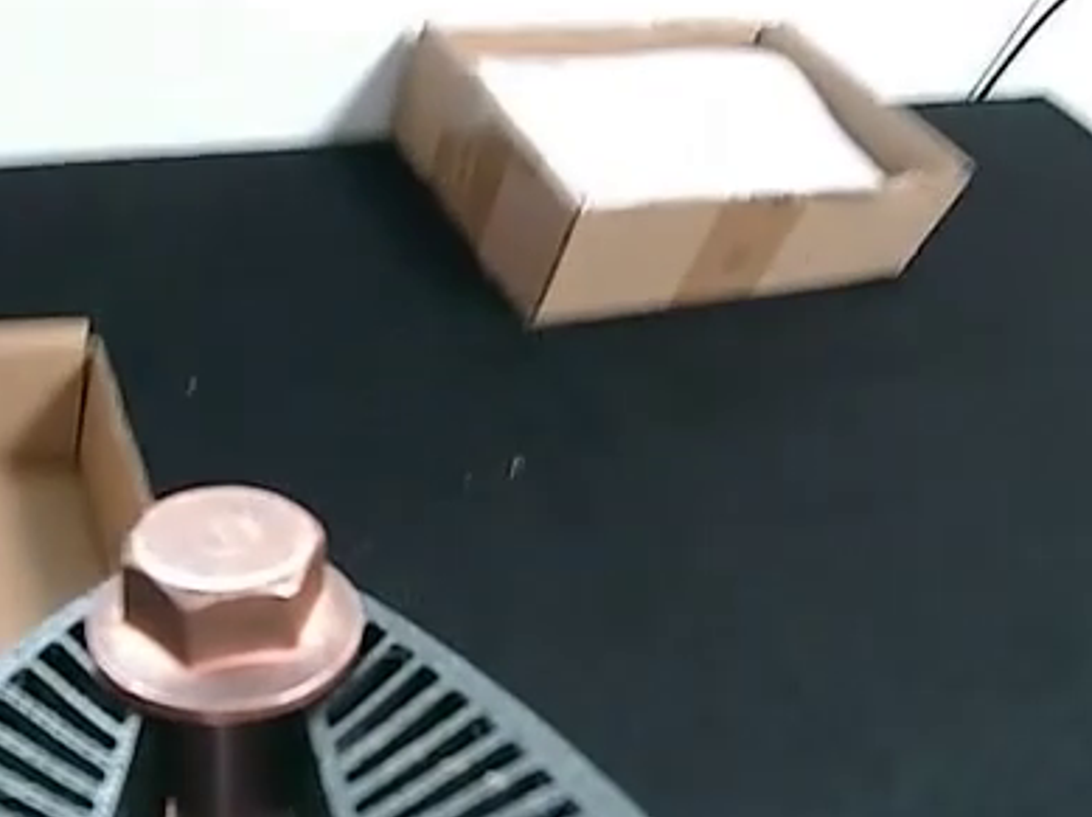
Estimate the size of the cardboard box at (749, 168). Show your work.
True span: about 22.4 cm
Edge pixels: (423, 176), (967, 164)
Apparent span = sqrt((967 - 423)^2 + (176 - 164)^2) = 544 px
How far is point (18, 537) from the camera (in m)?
0.353
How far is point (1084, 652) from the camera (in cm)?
40.6
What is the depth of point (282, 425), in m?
0.425
